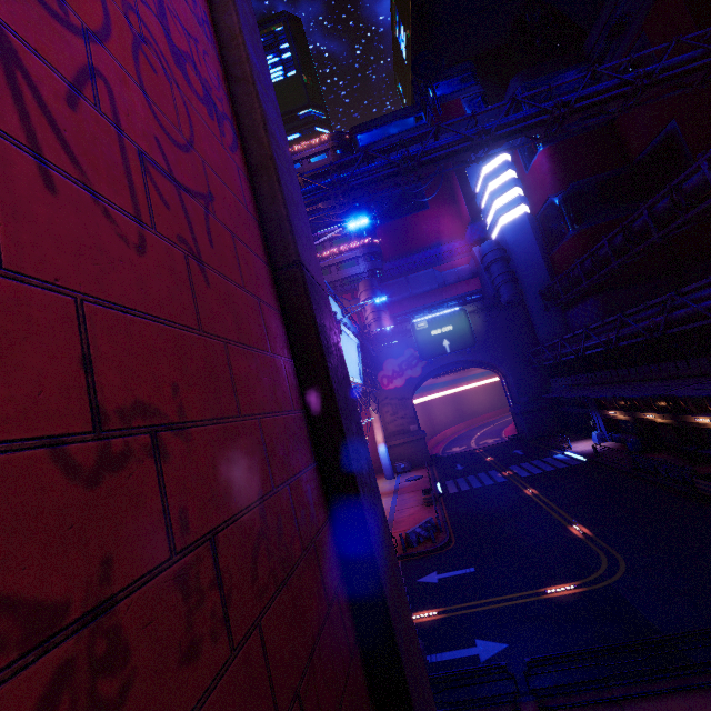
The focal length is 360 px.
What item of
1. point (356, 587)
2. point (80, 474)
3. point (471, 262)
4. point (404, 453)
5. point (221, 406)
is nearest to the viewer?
point (80, 474)

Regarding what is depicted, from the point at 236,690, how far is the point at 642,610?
16.5m

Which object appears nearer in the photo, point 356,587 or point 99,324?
point 99,324

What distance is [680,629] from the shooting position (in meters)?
11.0

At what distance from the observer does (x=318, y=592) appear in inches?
101

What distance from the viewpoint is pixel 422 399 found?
65.5 meters

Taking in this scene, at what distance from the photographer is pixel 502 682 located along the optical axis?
1075cm

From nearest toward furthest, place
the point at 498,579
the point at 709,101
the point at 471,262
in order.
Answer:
the point at 498,579 < the point at 709,101 < the point at 471,262

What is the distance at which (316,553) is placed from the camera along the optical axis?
271 centimetres

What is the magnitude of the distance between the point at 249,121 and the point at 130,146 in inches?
102

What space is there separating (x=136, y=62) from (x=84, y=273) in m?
1.69

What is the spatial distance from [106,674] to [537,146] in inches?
1999

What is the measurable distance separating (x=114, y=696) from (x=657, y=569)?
19.6m

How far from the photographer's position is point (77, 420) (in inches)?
44.1

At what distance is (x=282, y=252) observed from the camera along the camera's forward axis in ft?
12.1

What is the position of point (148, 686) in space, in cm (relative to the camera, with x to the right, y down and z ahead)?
(-64, 103, 110)

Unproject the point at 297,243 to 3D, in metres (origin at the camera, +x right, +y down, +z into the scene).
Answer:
(-0.61, -1.17, 3.74)

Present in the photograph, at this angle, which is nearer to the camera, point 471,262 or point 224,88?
point 224,88

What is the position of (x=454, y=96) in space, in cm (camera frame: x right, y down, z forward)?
(1612, -4205, 5762)

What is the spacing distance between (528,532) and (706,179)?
22051 millimetres

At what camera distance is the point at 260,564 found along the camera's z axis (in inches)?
75.5

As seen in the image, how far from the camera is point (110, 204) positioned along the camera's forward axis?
1554 mm

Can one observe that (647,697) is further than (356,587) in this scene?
Yes
